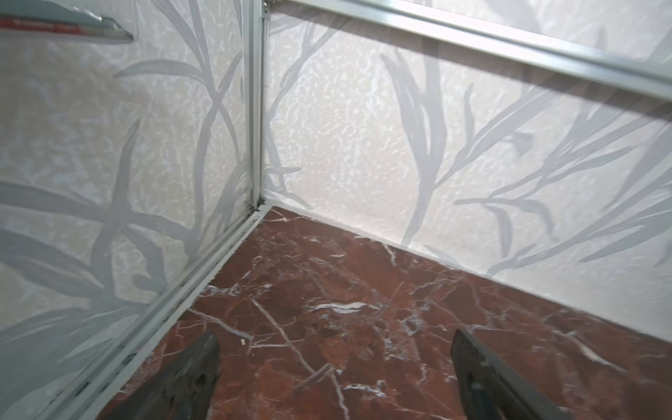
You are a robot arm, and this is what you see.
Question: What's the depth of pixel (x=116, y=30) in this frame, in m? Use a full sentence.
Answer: Pixel (x=116, y=30) is at a depth of 0.246m.

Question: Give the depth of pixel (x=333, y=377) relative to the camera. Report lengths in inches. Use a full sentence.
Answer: Pixel (x=333, y=377) sits 12.4in from the camera.

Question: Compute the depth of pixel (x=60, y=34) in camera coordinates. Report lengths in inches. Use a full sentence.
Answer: In camera coordinates, pixel (x=60, y=34) has a depth of 8.2in.

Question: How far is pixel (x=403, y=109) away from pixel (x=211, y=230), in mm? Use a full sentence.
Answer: Pixel (x=403, y=109) and pixel (x=211, y=230) sit about 447mm from each other.

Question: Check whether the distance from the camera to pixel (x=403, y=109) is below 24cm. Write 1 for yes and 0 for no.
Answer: 0

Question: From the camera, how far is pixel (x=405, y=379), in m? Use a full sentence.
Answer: Measured from the camera, pixel (x=405, y=379) is 0.333m away.

